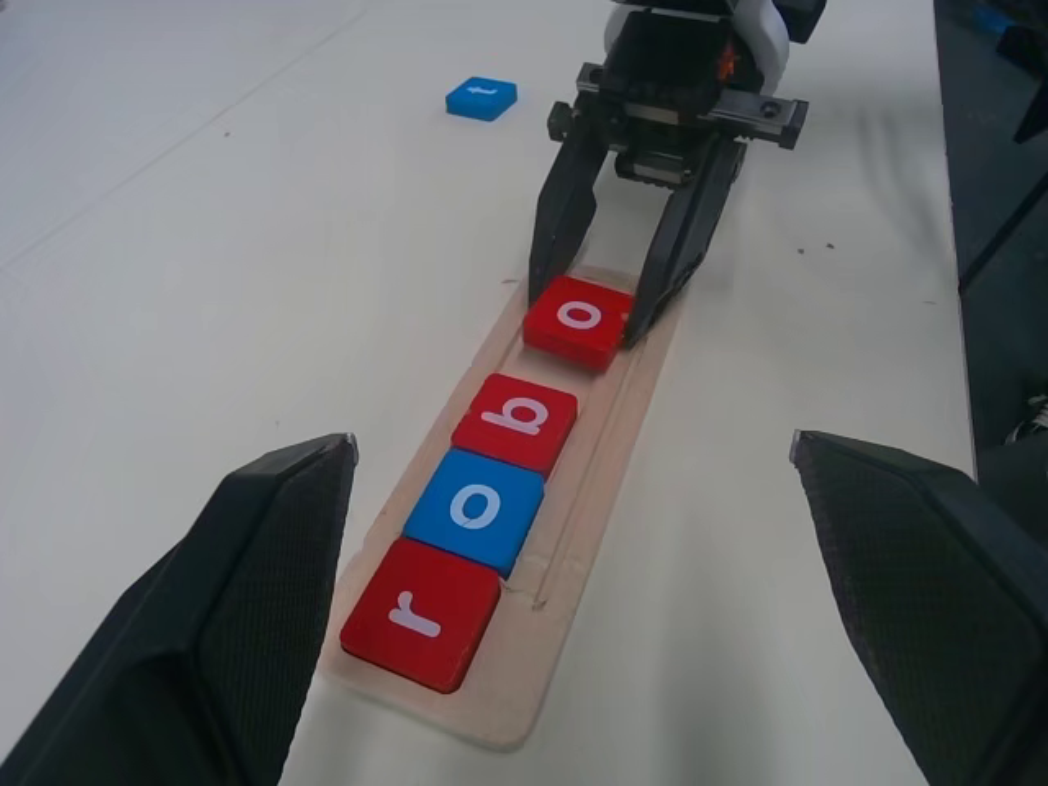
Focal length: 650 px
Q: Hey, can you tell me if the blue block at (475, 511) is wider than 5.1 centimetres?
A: Nope.
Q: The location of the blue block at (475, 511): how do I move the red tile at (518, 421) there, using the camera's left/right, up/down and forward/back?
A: Left: 1.1 centimetres, then down: 2.4 centimetres, then back: 2.0 centimetres.
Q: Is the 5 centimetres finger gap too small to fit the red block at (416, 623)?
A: Nope.
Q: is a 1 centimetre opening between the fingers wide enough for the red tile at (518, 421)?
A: Nope.
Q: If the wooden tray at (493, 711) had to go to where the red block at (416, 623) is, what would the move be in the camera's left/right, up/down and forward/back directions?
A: Left: 1.9 centimetres, then up: 1.7 centimetres, then forward: 0.9 centimetres.
